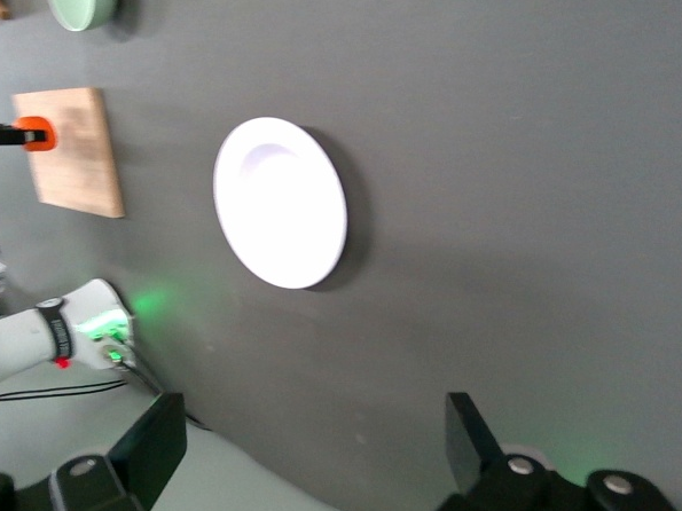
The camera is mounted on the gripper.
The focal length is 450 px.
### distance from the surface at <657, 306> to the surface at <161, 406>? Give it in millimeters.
about 406 millimeters

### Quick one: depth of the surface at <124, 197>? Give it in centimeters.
about 83 centimeters

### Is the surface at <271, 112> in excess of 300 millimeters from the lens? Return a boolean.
true

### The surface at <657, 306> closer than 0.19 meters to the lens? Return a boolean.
false

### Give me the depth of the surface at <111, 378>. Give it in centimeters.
about 105 centimeters

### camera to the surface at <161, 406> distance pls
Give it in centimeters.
about 14 centimeters

